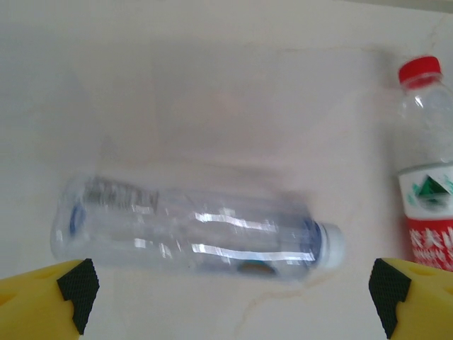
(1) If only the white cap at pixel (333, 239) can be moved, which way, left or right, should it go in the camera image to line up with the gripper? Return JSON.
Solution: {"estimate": "left"}
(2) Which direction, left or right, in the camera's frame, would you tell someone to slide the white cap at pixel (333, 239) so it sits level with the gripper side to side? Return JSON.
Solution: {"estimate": "left"}
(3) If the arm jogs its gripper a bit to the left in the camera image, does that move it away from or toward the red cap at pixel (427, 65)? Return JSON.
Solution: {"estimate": "away from"}
